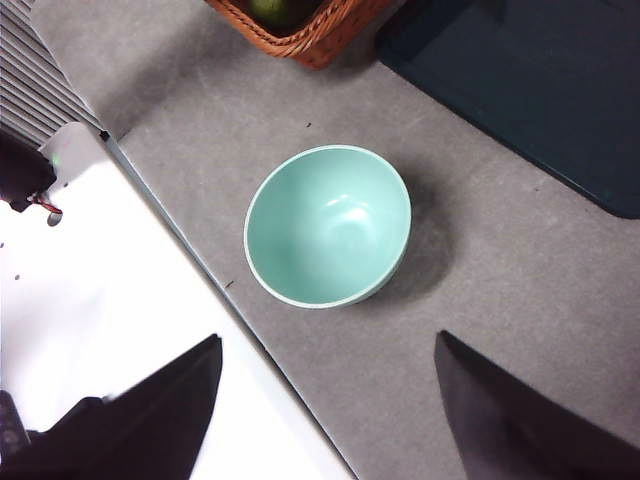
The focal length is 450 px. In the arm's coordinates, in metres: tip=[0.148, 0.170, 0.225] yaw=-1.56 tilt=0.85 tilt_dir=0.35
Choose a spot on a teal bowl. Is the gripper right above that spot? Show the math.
Teal bowl: pixel (328, 225)
Going straight down, the gripper lands at: (432, 402)
Error right in the image ≈ -0.069 m
Error up in the image ≈ 0.134 m
Image right, in the arm's axes = (cos(yaw), sin(yaw)) = (cos(-1.56), sin(-1.56)) = (0.011, -1.000)
Image up, in the arm's axes = (-sin(yaw), cos(yaw)) = (1.000, 0.011)
Move = error right * image right + error up * image up = -0.069 * (0.011, -1.000) + 0.134 * (1.000, 0.011) = (0.133, 0.070) m
Goal = tip + move = (0.148, 0.170) + (0.133, 0.070) = (0.281, 0.240) m
Length of the move = sqrt(0.133^2 + 0.070^2) = 0.150 m
Lined up (within 0.02 m)? 0.150 >= 0.02, so no
